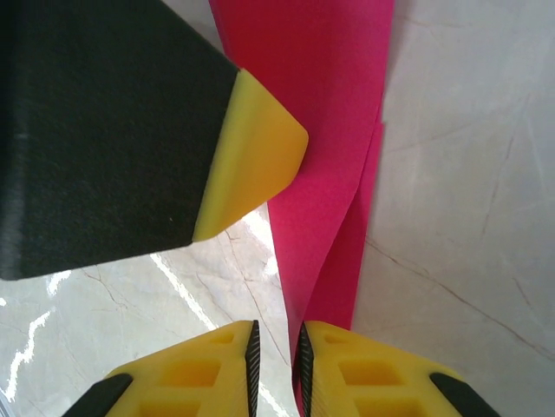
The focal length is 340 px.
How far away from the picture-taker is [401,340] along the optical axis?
9.3 centimetres

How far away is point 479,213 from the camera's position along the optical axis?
0.261 feet

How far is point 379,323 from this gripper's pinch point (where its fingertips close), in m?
0.029

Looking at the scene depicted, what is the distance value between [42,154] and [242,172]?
0.112 feet

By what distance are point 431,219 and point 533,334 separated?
34 mm

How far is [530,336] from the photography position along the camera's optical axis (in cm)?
7.8

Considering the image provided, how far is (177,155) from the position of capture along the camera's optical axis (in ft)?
0.199

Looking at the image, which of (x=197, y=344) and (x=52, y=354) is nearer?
(x=197, y=344)

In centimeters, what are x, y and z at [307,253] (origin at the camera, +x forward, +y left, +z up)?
(10.1, -1.0, -1.3)

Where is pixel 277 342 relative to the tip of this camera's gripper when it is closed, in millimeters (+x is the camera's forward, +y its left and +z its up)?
(20, 0, -9)

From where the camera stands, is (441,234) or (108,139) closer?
(108,139)

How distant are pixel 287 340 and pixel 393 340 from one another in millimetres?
34

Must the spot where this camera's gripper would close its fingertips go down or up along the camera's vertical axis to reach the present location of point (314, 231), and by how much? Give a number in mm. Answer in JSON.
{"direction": "up", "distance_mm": 29}

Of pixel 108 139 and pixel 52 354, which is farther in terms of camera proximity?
pixel 52 354

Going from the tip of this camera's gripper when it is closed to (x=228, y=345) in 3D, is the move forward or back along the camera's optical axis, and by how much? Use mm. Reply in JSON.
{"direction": "back", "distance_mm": 18}

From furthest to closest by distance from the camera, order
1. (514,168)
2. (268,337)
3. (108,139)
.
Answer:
(268,337)
(514,168)
(108,139)

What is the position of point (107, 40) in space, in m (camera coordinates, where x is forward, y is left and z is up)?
(0.049, 0.024, 0.025)

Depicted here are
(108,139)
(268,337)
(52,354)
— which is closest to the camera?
(108,139)

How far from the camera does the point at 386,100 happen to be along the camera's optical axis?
0.283 ft

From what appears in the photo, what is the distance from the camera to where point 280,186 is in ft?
0.291

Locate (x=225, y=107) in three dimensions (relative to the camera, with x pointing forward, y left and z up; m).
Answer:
(0.060, 0.008, 0.018)

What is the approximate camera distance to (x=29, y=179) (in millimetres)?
53

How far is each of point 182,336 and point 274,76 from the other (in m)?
0.103

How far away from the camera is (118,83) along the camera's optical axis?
5.2 cm

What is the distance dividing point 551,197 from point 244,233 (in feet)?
0.266

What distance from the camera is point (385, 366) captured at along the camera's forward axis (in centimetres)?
6.8
